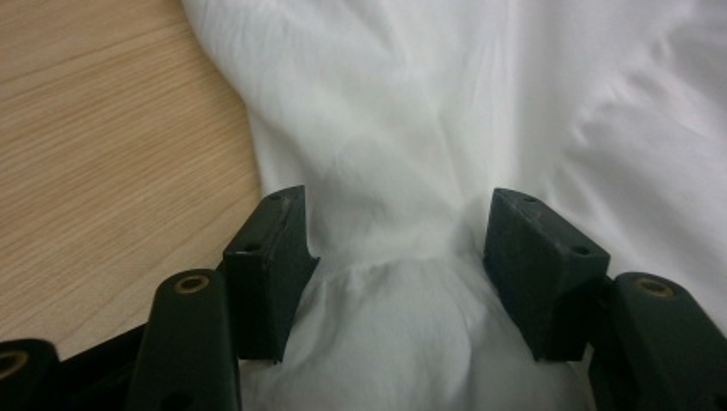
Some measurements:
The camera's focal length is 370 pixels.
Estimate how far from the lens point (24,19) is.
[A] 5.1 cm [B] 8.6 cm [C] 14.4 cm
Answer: C
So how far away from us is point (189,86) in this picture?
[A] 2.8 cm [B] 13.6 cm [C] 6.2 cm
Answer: B
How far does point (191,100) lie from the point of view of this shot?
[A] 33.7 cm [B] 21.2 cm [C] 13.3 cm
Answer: C
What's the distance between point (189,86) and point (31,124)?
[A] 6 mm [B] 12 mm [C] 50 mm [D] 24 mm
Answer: C
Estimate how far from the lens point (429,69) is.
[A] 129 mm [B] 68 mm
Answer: A
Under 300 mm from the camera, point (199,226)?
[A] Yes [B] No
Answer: A
